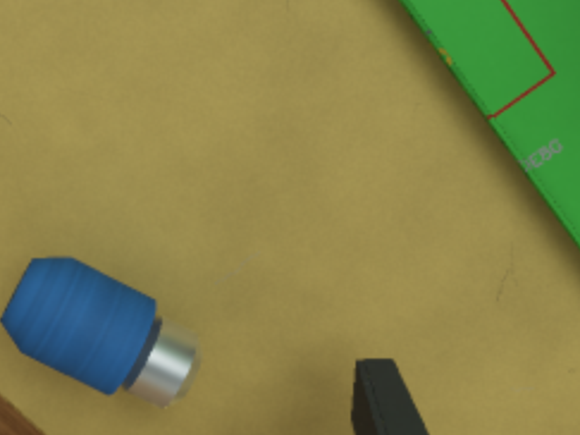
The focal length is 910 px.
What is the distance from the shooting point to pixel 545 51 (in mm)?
181

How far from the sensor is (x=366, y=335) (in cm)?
21.2

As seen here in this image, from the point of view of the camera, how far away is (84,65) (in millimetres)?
184

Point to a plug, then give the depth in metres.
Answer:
[101,333], 0.183 metres

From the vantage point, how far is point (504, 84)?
183mm

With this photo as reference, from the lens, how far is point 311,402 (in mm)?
217

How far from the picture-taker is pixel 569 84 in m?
0.184

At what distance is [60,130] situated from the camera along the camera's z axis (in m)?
0.188

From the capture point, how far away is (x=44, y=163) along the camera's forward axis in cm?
19.0
